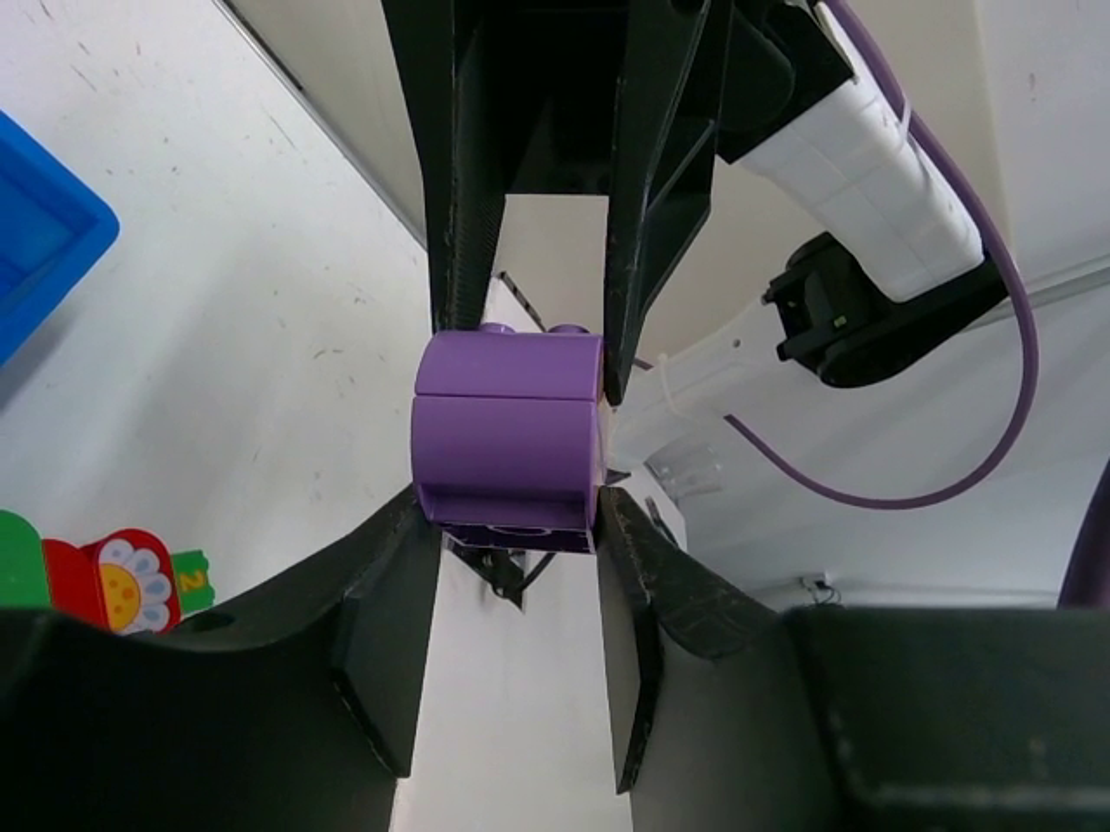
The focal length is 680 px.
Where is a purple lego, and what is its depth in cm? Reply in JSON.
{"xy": [507, 406], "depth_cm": 11.7}
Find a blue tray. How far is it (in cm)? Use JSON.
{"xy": [59, 226], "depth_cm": 31.6}
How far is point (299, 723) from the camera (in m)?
0.065
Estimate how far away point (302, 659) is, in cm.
6.6
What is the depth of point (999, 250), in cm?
36.0
